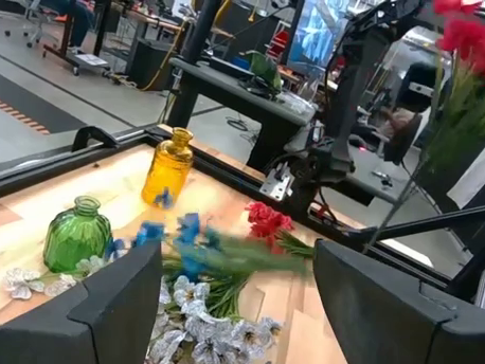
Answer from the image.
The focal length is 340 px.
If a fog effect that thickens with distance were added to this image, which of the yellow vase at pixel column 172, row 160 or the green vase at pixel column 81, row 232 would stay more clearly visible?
the green vase
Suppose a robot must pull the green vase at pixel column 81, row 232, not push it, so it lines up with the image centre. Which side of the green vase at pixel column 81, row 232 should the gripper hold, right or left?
right
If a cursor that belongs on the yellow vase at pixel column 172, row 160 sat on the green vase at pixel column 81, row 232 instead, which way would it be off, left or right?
left
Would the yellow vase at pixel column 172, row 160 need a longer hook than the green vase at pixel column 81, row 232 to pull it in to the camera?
yes
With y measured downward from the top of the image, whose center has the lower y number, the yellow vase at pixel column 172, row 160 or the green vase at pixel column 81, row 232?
the yellow vase
